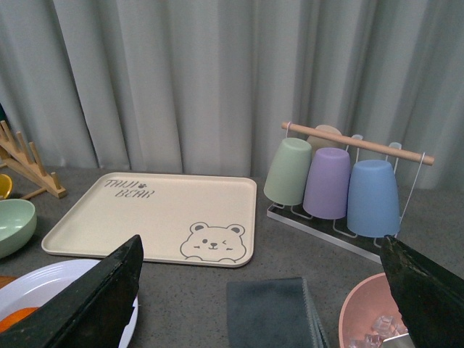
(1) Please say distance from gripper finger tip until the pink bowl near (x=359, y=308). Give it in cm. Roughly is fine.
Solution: Estimated at 30 centimetres.
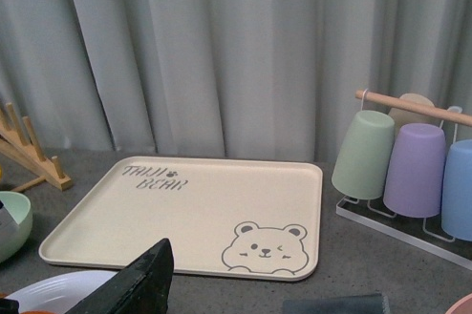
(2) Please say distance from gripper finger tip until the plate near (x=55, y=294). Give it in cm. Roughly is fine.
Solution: Estimated at 44 centimetres.
